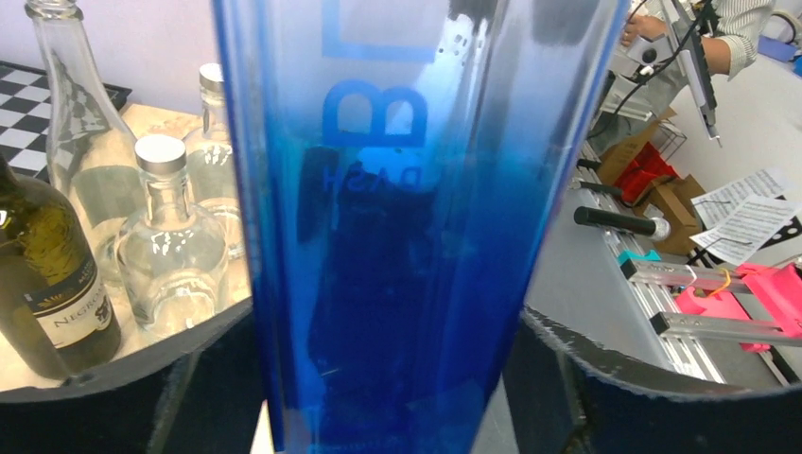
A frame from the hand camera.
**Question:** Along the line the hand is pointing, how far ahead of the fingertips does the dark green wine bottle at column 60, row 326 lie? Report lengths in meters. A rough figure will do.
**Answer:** 0.08

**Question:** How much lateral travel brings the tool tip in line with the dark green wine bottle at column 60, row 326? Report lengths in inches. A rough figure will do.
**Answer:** left: 11

